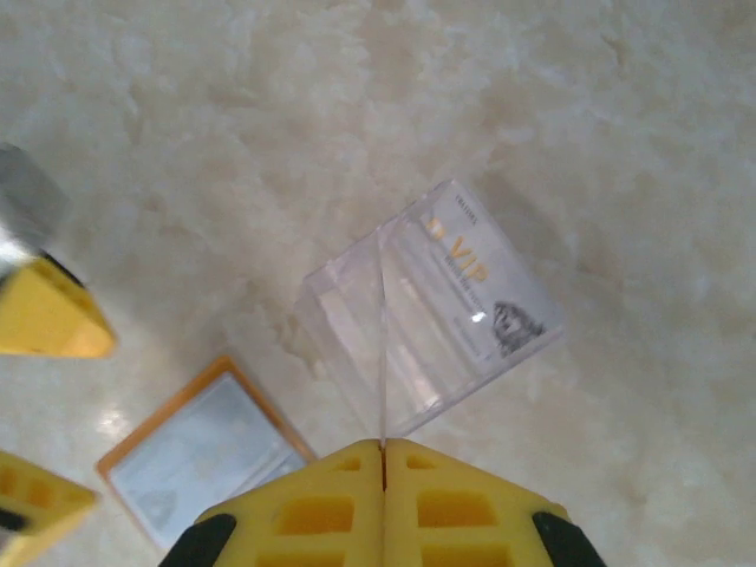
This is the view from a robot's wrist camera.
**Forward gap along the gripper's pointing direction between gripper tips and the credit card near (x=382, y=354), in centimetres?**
Around 17.9 cm

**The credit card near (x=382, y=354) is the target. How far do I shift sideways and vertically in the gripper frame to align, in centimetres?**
0.3 cm to the right; 9.4 cm down

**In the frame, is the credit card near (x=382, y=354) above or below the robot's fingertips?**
Above

